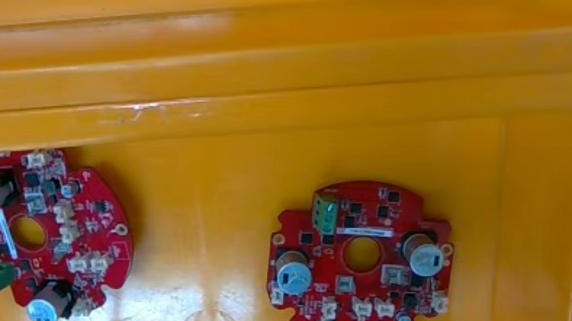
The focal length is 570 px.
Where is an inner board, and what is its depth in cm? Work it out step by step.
Location: (357, 267)
Endpoints: (269, 257), (448, 278)
Size in the image = sqrt((448 - 269)^2 + (278 - 257)^2) = 180 px
Real size: about 9.0 cm
Distance = focal length * real size / size in the image = 570 * 9.0 / 180 = 28.5 cm
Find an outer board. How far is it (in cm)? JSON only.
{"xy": [44, 237], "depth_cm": 28.2}
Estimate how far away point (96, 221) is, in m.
0.269
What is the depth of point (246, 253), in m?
0.290
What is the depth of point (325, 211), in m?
0.270
